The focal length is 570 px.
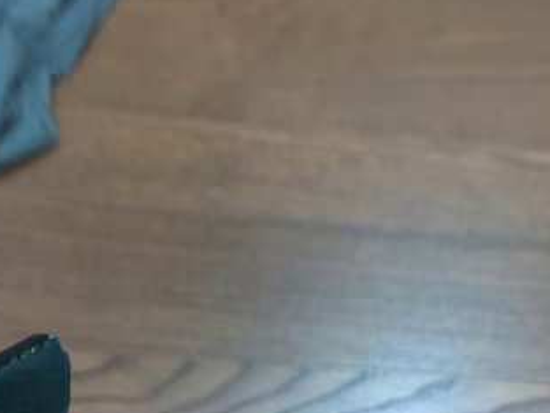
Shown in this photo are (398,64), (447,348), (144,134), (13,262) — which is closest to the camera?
(447,348)

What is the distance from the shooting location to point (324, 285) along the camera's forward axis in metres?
0.338

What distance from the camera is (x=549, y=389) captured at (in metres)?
0.307

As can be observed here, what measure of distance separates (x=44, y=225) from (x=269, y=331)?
14.9 centimetres

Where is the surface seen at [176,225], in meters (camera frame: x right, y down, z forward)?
(-0.059, 0.011, 0.358)

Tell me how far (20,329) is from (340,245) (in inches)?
7.15

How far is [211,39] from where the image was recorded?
439 mm

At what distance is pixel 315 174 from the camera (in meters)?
0.378

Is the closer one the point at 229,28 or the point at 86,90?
the point at 86,90

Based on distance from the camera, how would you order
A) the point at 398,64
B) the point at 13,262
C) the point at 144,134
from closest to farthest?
the point at 13,262 < the point at 144,134 < the point at 398,64

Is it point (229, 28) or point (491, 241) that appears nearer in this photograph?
point (491, 241)

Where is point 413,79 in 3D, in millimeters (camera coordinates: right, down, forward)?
(106, -96, 421)

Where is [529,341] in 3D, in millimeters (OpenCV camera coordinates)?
(147, 78, 320)

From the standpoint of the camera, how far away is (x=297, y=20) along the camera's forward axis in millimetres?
452

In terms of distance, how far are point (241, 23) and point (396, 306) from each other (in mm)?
253

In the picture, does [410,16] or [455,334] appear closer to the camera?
[455,334]

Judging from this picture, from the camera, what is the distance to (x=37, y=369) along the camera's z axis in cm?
9.3

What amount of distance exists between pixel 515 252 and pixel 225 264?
0.180 m

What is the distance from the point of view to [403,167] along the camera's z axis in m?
0.380

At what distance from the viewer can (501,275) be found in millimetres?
341

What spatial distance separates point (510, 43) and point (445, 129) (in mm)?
115

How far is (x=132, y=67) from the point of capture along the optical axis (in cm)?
42.3

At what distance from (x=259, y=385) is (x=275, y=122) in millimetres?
177
